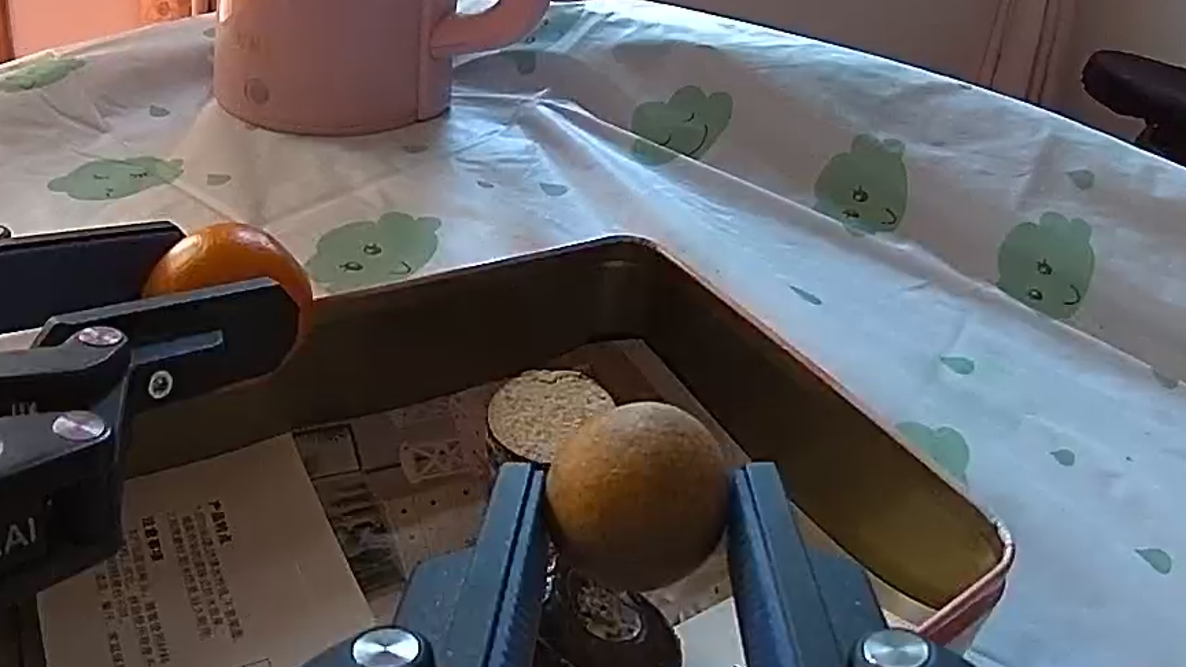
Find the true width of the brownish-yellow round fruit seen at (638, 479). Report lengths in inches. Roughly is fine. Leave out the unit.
1
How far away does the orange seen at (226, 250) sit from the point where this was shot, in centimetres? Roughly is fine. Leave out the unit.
16
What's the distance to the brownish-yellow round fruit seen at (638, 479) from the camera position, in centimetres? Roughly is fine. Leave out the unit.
11
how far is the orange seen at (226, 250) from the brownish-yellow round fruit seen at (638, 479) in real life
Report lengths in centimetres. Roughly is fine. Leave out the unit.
10
